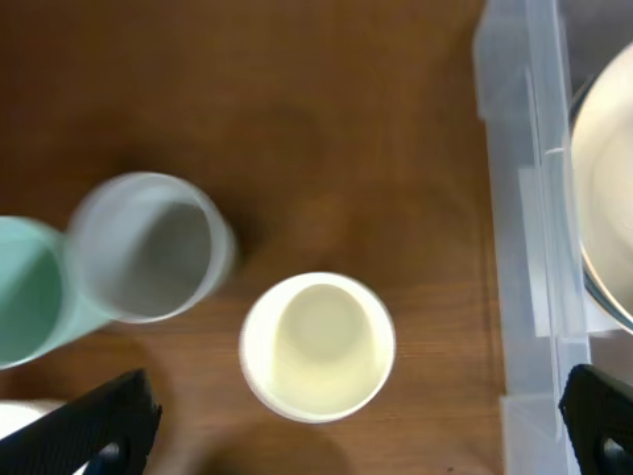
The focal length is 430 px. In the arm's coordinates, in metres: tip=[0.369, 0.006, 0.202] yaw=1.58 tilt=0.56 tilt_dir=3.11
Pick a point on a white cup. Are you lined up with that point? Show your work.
White cup: pixel (317, 337)
Spot straight below the gripper: (353, 317)
Gap right in the image: about -0.025 m
Gap up in the image: about -0.015 m
Image right, in the arm's axes = (cos(yaw), sin(yaw)) = (cos(1.58), sin(1.58)) = (-0.009, 1.000)
Image up, in the arm's axes = (-sin(yaw), cos(yaw)) = (-1.000, -0.009)
Move = gap right * image right + gap up * image up = -0.025 * (-0.009, 1.000) + (-0.015) * (-1.000, -0.009) = (0.015, -0.025) m
Goal = tip + move = (0.369, 0.006) + (0.015, -0.025) = (0.384, -0.019) m
Length of the move = sqrt(0.015^2 + (-0.025)^2) = 0.029 m
Lined up (within 0.02 m)? 0.029 >= 0.02, so no
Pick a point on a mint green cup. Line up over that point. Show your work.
Mint green cup: pixel (15, 309)
Spot straight below the gripper: (353, 317)
Gap right in the image: about -0.205 m
Gap up in the image: about 0.005 m
Image right, in the arm's axes = (cos(yaw), sin(yaw)) = (cos(1.58), sin(1.58)) = (-0.009, 1.000)
Image up, in the arm's axes = (-sin(yaw), cos(yaw)) = (-1.000, -0.009)
Move = gap right * image right + gap up * image up = -0.205 * (-0.009, 1.000) + 0.005 * (-1.000, -0.009) = (-0.003, -0.205) m
Goal = tip + move = (0.369, 0.006) + (-0.003, -0.205) = (0.366, -0.199) m
Length of the move = sqrt((-0.003)^2 + (-0.205)^2) = 0.205 m
Lined up before moving (within 0.02 m)? 0.205 >= 0.02, so no
